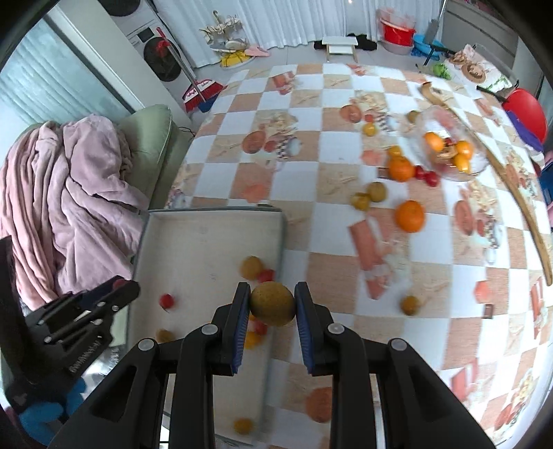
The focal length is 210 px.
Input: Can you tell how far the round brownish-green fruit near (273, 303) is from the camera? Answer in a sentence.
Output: From the viewpoint of this photo, the round brownish-green fruit near (273, 303) is 10.3 cm away.
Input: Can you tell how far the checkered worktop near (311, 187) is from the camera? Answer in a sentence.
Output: From the viewpoint of this photo, the checkered worktop near (311, 187) is 27.7 cm away.
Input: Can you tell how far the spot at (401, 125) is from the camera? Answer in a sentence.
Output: From the viewpoint of this photo, the spot at (401, 125) is 27.2 cm away.
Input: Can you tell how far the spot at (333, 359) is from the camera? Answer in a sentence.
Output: From the viewpoint of this photo, the spot at (333, 359) is 6.2 cm away.
